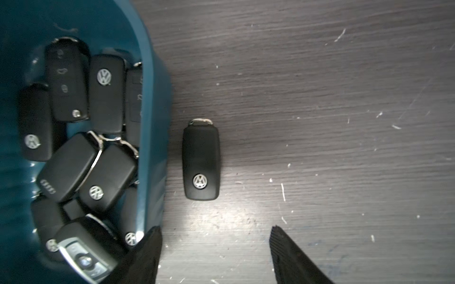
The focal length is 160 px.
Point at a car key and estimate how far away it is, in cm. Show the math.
Location: (200, 159)
Edges: (182, 159), (220, 159)
Size in pixels = 220 − 182 = 38 px
Real size ≈ 3.4 cm
Distance = focal length × real size ÷ size in pixels = 160 × 3.4 ÷ 38 = 14.3 cm
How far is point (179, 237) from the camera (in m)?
0.166
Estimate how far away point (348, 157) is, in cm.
14.5
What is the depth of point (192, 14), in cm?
14.3
